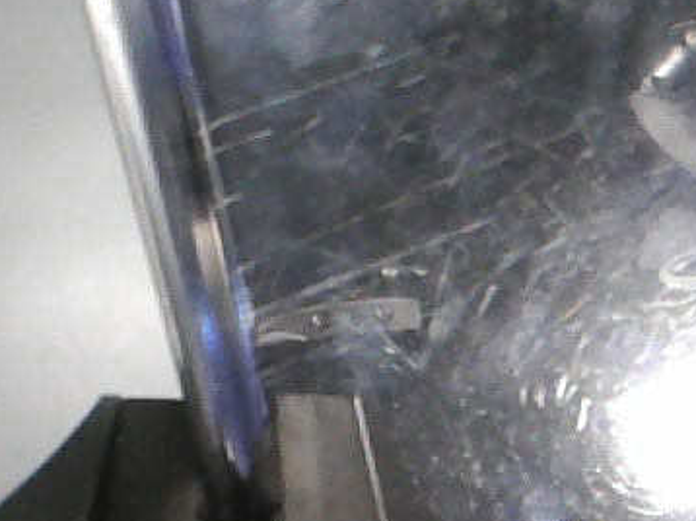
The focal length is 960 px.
Euclidean the surface at (364, 486)–the silver tray near (492, 183) ... 2.8 inches
the silver tray near (492, 183) z distance from camera ... 6.3 inches
d_depth(the surface at (595, 516), the surface at (205, 418)) ... 2.2 inches
real distance the surface at (170, 481) to the surface at (306, 14) ... 3.2 inches
the surface at (321, 127) distance from viewpoint ... 6.1 inches
the surface at (306, 14) depth value ... 5.9 inches
lens-to-surface at (170, 481) distance ... 3.9 inches
